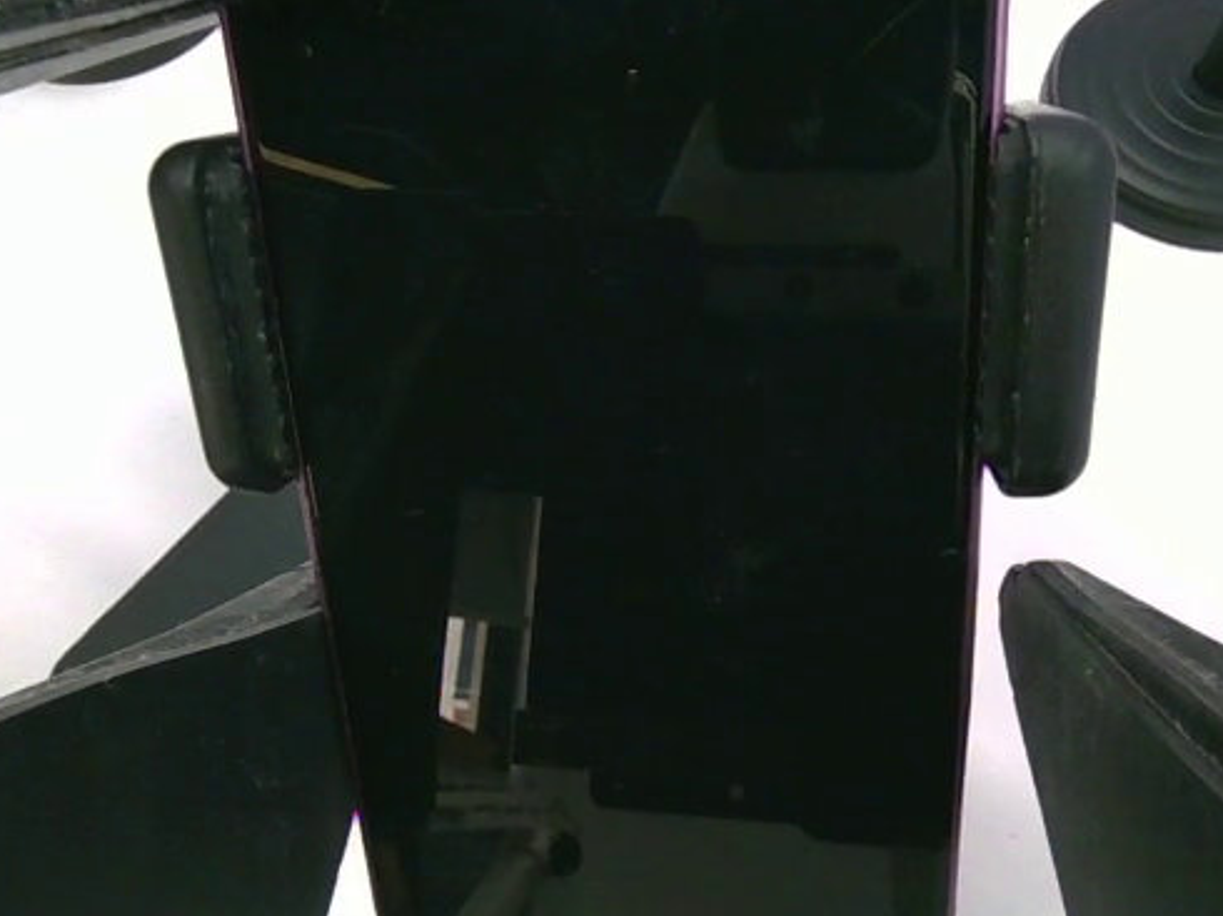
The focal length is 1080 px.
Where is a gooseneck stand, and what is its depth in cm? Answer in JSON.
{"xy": [1211, 71], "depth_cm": 36.1}
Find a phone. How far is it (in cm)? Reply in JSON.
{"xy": [617, 118], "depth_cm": 9.5}
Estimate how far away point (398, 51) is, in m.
0.095
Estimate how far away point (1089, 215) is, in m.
0.095
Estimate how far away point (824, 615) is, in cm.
10.9
